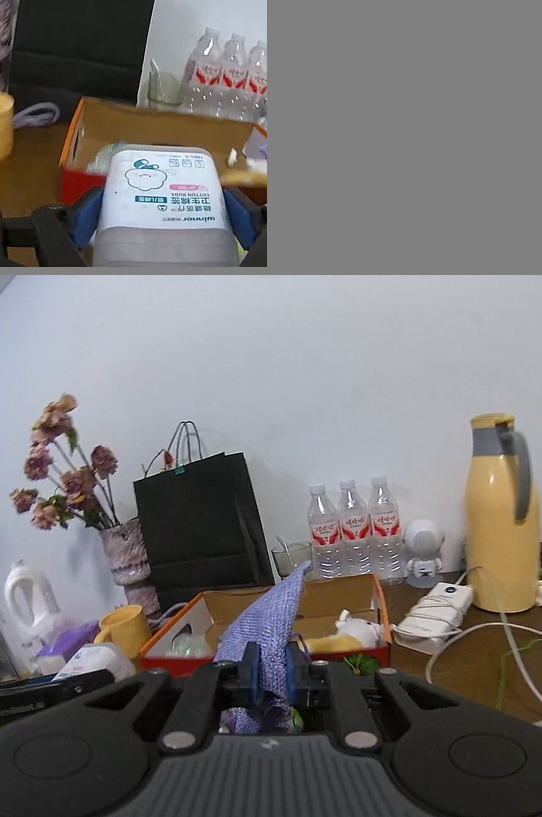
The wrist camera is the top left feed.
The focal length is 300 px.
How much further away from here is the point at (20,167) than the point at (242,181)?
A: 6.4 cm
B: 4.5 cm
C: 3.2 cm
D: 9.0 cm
A: 6.4 cm
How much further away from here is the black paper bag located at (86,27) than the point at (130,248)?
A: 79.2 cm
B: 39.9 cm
B: 39.9 cm
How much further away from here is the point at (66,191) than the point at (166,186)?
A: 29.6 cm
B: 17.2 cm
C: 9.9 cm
B: 17.2 cm
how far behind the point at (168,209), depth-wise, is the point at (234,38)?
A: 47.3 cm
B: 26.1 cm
A: 47.3 cm
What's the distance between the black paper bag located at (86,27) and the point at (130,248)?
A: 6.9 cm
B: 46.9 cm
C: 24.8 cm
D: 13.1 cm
B: 46.9 cm
